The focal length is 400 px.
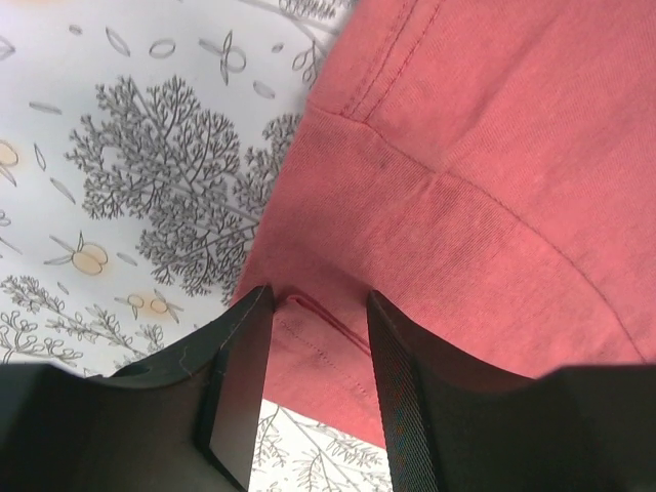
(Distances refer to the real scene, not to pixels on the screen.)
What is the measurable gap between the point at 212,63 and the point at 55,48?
4.3 centimetres

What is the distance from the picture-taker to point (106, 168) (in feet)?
0.42

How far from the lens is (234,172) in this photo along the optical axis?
12.7 centimetres

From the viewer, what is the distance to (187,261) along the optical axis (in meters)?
0.15

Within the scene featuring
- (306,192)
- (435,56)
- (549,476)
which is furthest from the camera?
(306,192)

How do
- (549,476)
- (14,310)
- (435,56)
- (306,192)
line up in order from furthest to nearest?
(14,310) → (306,192) → (435,56) → (549,476)

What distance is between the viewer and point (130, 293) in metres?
0.15

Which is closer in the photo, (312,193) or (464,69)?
(464,69)

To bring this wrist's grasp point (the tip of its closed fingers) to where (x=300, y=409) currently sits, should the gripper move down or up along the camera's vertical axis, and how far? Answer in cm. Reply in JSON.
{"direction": "down", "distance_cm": 5.4}

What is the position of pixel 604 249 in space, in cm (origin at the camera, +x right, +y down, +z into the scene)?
(9.8, 0.0, 13.7)

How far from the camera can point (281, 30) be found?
106 millimetres

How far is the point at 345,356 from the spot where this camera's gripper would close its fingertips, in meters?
0.03

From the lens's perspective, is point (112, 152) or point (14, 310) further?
point (14, 310)

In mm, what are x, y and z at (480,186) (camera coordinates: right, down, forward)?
(51, -20, 126)

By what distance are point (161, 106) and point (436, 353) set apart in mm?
101

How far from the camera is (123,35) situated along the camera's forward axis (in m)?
0.11

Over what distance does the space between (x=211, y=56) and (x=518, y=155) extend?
0.09 meters

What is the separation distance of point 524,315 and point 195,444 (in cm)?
13.2

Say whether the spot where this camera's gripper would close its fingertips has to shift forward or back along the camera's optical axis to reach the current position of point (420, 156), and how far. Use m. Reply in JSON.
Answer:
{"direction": "back", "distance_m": 0.028}

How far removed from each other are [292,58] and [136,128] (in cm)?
5.2

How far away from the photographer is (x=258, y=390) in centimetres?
11.8

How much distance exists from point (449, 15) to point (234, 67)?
0.192 feet

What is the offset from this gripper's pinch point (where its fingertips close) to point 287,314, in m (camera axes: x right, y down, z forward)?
(-0.011, 0.007, 0.004)

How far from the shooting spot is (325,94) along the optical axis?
0.369ft

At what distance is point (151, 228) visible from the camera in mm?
139

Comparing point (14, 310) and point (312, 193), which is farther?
point (14, 310)

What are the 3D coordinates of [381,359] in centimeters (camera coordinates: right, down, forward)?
(1.6, 2.8, 10.3)
